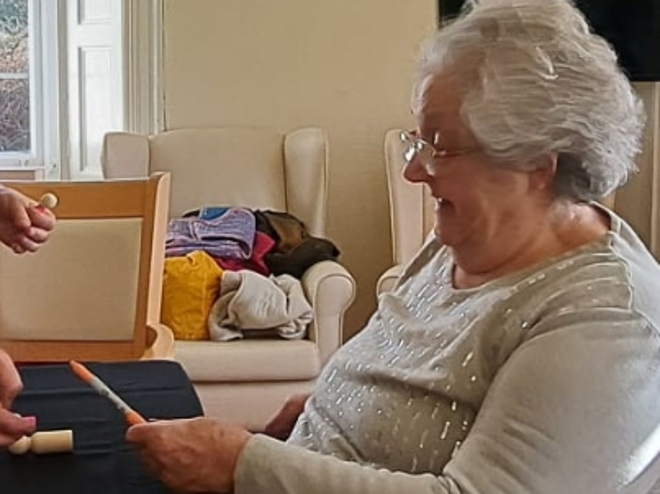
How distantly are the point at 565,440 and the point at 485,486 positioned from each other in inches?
3.3

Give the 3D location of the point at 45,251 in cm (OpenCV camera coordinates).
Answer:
(-56, 1, 238)

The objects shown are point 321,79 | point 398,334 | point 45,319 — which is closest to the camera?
point 398,334

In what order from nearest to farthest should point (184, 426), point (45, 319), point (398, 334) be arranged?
point (184, 426) < point (398, 334) < point (45, 319)

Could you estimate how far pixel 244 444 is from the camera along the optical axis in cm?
122

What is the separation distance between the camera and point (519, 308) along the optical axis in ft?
4.17

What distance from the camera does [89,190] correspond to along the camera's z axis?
2361 millimetres

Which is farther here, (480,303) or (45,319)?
(45,319)

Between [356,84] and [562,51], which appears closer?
[562,51]

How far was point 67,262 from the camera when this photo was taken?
2.37 m

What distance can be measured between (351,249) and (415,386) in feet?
10.4

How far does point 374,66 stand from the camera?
14.5ft

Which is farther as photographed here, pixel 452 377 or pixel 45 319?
pixel 45 319

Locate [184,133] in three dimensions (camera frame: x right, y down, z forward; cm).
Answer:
(-49, -38, 411)

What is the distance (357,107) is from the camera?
14.5 ft

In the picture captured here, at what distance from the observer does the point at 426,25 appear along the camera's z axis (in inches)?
176

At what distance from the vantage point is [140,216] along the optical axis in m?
2.37

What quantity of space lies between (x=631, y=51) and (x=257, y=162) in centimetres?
126

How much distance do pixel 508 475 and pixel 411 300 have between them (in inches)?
16.1

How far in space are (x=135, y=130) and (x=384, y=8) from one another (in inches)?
38.6

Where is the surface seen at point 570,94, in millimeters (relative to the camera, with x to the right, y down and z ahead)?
(249, -161, 1340)

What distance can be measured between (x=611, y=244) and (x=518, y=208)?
0.34 ft

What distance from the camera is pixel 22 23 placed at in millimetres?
4486
